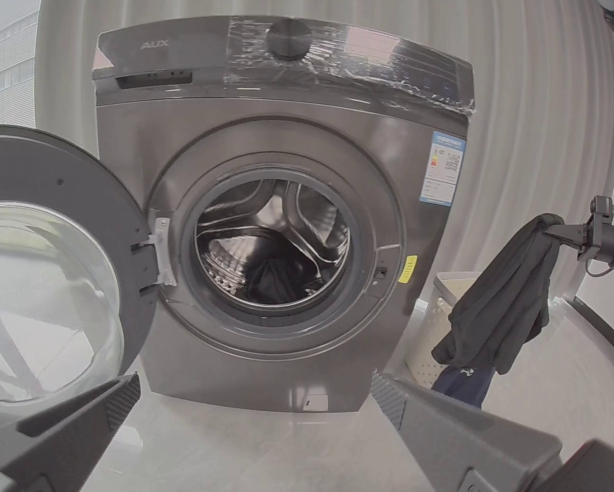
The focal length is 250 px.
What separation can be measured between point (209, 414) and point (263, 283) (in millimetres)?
386

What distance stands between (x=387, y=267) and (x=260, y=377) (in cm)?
36.2

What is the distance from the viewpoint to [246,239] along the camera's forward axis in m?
0.686

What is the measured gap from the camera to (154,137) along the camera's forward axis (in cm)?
29.2

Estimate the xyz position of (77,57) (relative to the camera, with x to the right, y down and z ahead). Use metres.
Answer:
(-0.781, -0.718, 0.505)

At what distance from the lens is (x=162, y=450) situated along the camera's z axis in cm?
40.3

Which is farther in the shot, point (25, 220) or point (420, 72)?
point (420, 72)

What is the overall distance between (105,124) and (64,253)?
214 mm

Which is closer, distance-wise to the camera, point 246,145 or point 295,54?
point 295,54

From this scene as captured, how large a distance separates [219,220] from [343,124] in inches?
17.89

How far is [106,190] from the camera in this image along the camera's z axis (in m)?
0.239

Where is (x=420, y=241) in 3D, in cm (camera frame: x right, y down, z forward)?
(19.3, -0.8, 41.4)

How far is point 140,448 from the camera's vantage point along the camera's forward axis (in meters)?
0.386

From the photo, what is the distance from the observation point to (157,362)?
46.8 centimetres

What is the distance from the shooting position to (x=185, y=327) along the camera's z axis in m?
0.432

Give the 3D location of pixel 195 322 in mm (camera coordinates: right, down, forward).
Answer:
(-217, 154, 440)

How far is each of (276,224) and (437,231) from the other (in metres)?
0.403

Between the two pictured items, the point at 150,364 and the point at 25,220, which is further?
the point at 150,364

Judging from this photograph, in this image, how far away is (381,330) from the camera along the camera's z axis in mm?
485

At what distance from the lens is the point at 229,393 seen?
52.8 centimetres

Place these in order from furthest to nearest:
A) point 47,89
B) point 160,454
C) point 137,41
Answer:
point 47,89 > point 160,454 > point 137,41

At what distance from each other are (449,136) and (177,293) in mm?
530

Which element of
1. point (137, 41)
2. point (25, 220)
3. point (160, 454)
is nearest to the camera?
point (25, 220)
